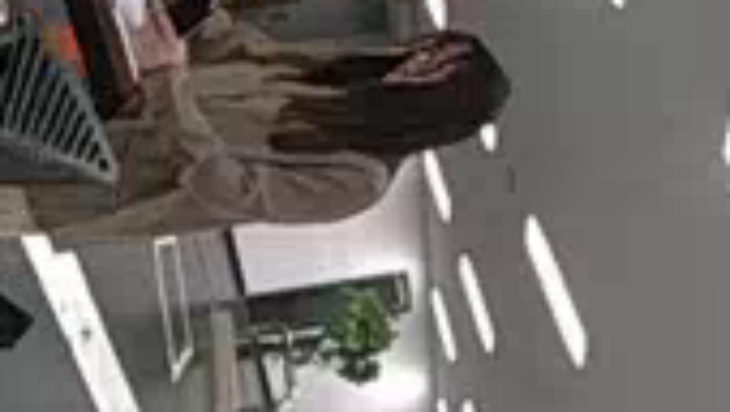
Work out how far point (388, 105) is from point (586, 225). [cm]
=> I get 394.0 centimetres.
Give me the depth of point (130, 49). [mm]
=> Close to 1428 millimetres.
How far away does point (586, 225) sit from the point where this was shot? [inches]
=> Estimated at 213.4 inches.
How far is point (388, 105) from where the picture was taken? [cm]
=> 169.7 centimetres from the camera.
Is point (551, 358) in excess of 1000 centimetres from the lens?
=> no
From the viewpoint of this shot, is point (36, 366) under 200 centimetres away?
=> no
